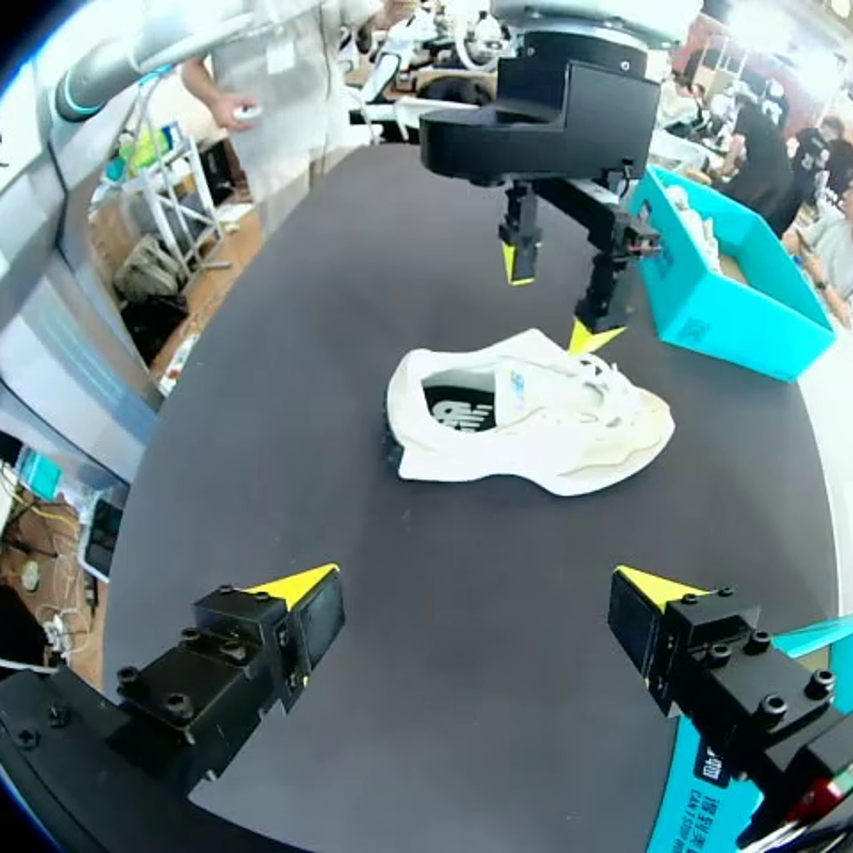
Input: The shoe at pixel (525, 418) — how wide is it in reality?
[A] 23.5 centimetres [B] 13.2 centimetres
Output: [B] 13.2 centimetres
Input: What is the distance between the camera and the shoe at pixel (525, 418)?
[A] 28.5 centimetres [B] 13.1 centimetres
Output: [A] 28.5 centimetres
